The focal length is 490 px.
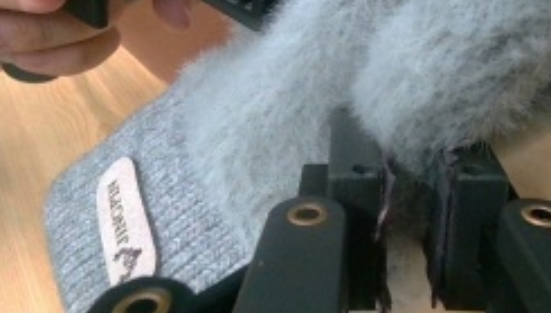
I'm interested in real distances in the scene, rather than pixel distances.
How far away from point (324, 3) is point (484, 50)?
0.035 m

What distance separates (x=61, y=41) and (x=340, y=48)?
142 millimetres

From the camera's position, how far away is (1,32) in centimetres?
18.9

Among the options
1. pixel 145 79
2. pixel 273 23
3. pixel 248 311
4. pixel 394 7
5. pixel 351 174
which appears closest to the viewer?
pixel 248 311

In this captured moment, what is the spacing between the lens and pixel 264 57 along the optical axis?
0.416ft

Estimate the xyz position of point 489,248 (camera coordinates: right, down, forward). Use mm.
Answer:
(33, 15, 74)

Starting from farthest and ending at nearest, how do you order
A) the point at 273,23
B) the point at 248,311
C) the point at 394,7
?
the point at 273,23, the point at 394,7, the point at 248,311

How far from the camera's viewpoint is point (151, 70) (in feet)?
1.080

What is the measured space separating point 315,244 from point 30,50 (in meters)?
0.177

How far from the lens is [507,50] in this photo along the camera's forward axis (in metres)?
0.072

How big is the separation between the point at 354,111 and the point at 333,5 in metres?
0.023

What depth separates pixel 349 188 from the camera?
0.250 ft

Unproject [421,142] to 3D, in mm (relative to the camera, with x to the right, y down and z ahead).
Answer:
(26, -2, 84)

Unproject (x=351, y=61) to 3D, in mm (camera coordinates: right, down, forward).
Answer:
(16, -20, 101)

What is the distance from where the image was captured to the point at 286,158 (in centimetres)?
13.2

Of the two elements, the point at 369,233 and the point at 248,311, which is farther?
the point at 369,233

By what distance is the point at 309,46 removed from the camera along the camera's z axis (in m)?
0.104

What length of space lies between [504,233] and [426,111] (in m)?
0.024

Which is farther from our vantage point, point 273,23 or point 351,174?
point 273,23

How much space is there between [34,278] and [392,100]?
0.901 ft

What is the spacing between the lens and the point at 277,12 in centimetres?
12.4

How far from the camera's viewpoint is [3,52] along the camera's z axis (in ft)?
0.659
